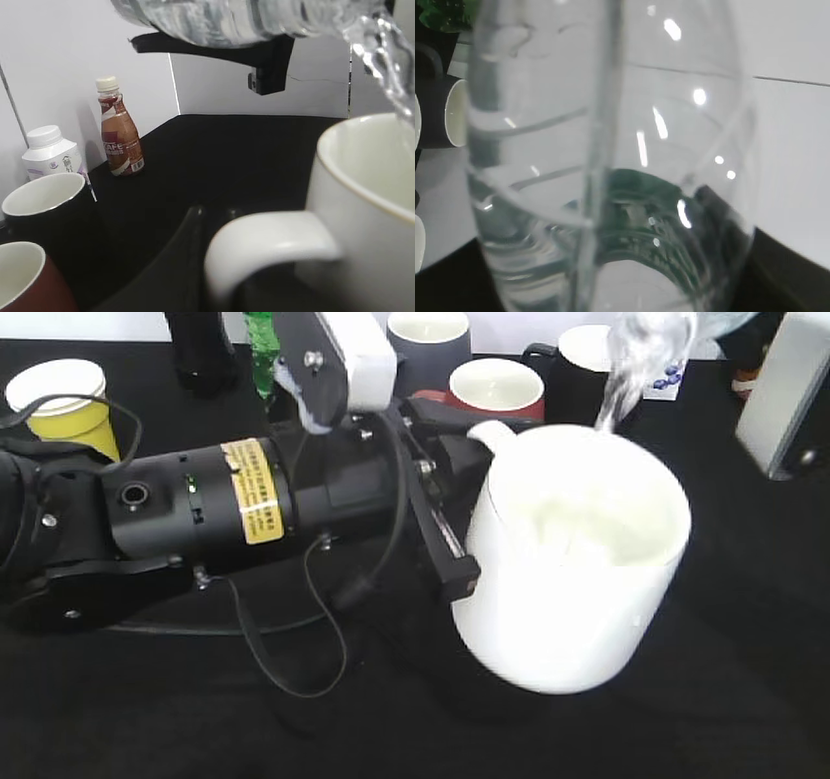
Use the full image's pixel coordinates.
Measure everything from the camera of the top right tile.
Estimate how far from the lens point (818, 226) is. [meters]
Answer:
0.383 m
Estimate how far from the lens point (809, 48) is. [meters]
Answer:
0.402 m
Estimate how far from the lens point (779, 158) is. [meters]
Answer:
0.398 m
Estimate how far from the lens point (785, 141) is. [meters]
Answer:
0.400 m
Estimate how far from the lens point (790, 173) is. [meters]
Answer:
0.395 m
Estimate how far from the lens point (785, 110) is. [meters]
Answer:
0.403 m
